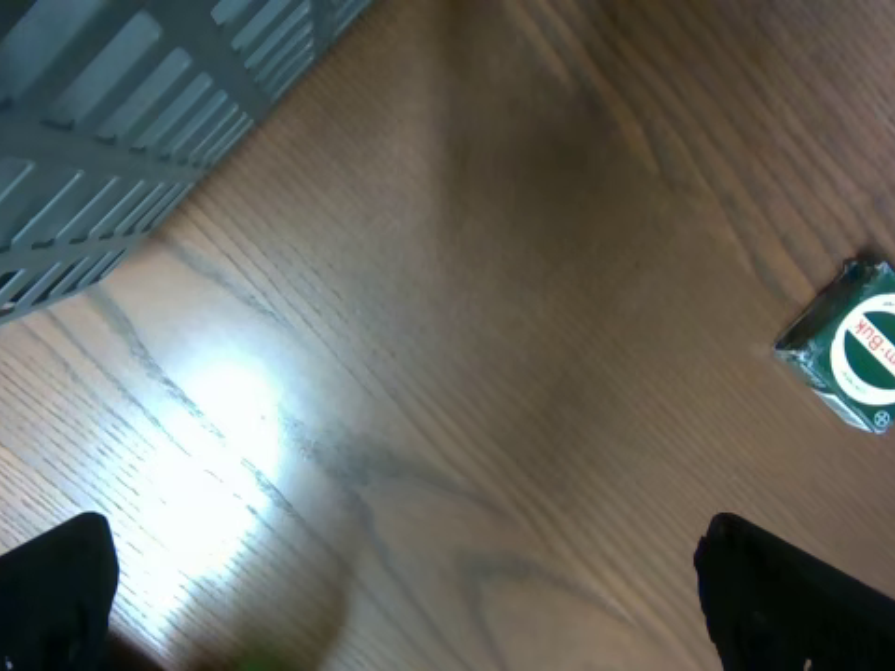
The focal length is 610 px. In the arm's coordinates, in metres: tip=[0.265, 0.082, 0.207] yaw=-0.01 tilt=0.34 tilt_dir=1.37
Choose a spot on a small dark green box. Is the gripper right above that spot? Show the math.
Small dark green box: pixel (867, 343)
Spot straight below the gripper: (371, 351)
Gap right in the picture ~ 0.246 m
Gap up in the picture ~ 0.008 m
Picture right, in the arm's axes = (cos(yaw), sin(yaw)) = (cos(-0.01), sin(-0.01)) = (1.000, -0.010)
Picture up, in the arm's axes = (-sin(yaw), cos(yaw)) = (0.010, 1.000)
Move = gap right * picture right + gap up * picture up = 0.246 * (1.000, -0.010) + 0.008 * (0.010, 1.000) = (0.246, 0.006) m
New position = tip + move = (0.265, 0.082) + (0.246, 0.006) = (0.511, 0.088) m
Distance to move = sqrt(0.246**2 + 0.006**2) = 0.246 m
Lined up (within 0.02 m)? 0.246 >= 0.02, so no
